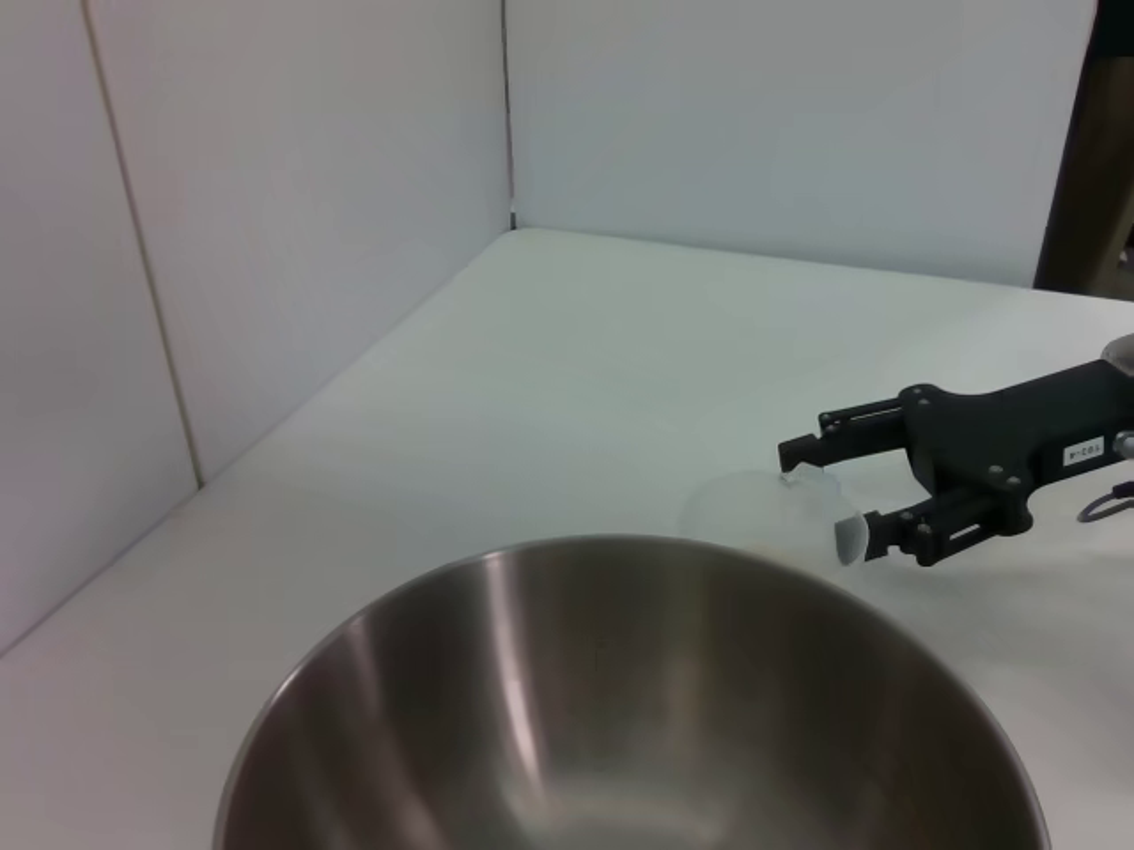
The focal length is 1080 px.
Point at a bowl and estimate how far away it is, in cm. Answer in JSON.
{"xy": [592, 691], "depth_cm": 39.7}
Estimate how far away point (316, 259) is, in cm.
63.0
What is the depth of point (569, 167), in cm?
83.7
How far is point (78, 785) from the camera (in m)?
0.416
